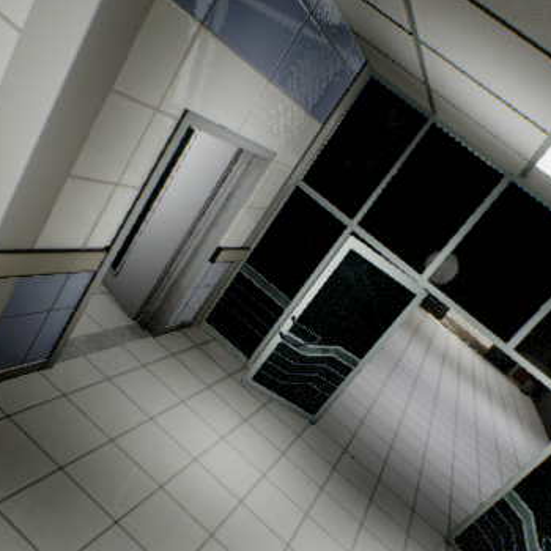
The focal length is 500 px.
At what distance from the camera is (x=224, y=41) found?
10.5 ft

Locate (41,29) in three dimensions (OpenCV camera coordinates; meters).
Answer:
(-1.02, -1.05, 2.42)

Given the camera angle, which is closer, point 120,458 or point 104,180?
point 104,180

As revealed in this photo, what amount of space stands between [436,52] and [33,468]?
11.5 feet

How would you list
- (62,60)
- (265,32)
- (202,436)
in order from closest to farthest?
(62,60) < (265,32) < (202,436)

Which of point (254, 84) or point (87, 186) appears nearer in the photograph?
point (87, 186)

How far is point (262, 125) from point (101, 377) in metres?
2.42

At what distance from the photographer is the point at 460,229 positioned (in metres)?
4.98

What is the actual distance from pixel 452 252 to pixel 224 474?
305 centimetres

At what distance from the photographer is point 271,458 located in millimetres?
4560

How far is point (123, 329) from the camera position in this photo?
4.96 meters

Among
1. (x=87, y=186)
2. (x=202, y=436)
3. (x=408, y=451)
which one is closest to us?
(x=87, y=186)

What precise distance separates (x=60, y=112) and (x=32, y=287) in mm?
1164

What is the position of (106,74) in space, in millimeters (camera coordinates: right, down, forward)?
(-795, -919, 2580)

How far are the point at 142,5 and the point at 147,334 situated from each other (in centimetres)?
328

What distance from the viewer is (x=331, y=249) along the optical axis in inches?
214

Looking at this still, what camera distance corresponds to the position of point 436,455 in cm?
707

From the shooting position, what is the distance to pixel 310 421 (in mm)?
5609

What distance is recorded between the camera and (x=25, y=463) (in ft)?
9.87

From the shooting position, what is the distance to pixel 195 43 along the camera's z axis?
9.84 ft

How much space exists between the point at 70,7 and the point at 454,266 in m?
3.91

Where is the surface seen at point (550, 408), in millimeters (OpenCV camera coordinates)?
(8302, 4061, 14511)

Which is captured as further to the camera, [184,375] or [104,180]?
[184,375]
